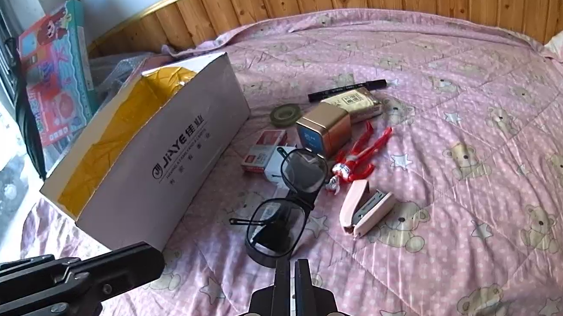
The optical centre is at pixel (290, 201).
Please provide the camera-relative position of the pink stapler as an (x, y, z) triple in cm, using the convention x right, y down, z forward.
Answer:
[7.6, 1.1, 25.7]
